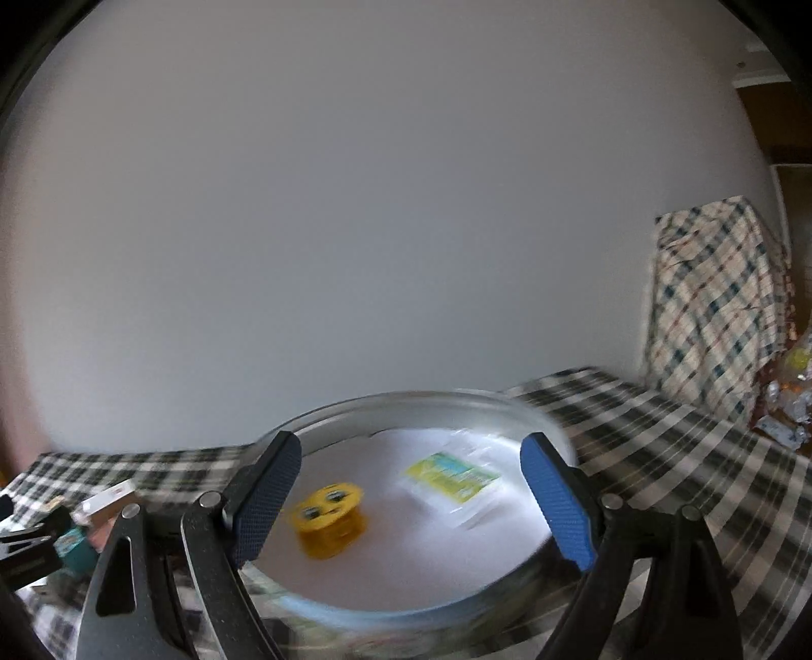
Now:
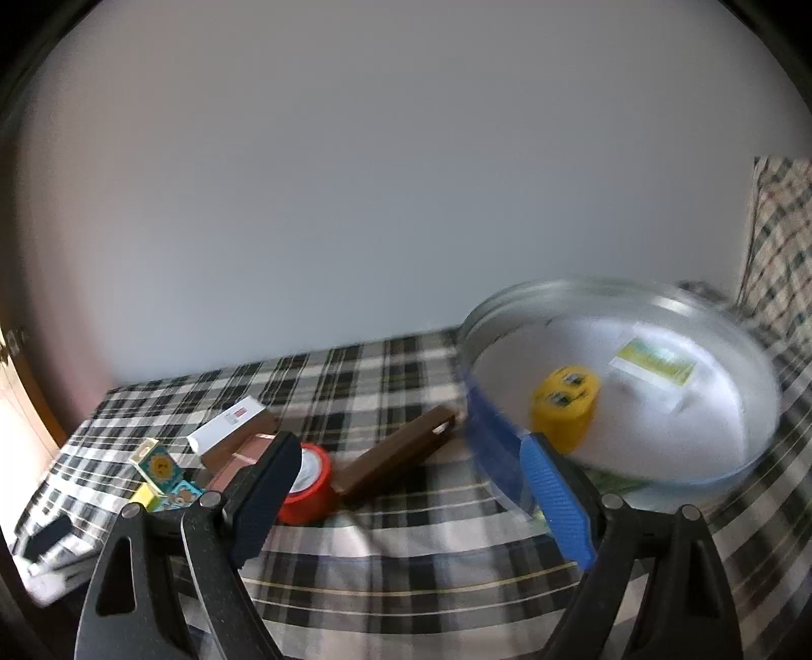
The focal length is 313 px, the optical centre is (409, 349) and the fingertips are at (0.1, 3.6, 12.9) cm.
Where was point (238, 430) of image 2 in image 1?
[115, 503]
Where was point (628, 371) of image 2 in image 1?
[416, 485]
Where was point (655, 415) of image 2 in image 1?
[439, 529]
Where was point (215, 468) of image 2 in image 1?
[98, 528]
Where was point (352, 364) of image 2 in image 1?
[209, 464]
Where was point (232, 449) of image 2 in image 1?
[109, 516]
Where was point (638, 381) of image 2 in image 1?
[423, 495]
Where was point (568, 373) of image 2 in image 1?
[335, 490]
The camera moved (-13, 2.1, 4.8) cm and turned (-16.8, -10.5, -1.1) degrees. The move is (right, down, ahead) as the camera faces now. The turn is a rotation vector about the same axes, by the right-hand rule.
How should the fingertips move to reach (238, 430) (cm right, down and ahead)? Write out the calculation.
Match in image 1: (115, 503)
Lens distortion: too large to triangulate
Depth ≈ 23.0 cm
Right of the camera ≈ -14.5 cm
Down from the camera ≈ 6.9 cm
Offset = (right, down, depth) − fingertips = (-14.5, 6.9, 23.0) − (0.1, 3.6, 12.9) = (-14.6, 3.3, 10.1) cm
Between the fingers? no
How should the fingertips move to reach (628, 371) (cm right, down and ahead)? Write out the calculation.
Match in image 1: (416, 485)
Lens distortion: too large to triangulate
Depth ≈ 20.9 cm
Right of the camera ≈ 17.9 cm
Down from the camera ≈ 1.9 cm
Offset = (right, down, depth) − fingertips = (17.9, 1.9, 20.9) − (0.1, 3.6, 12.9) = (17.8, -1.7, 8.0) cm
Between the fingers? no
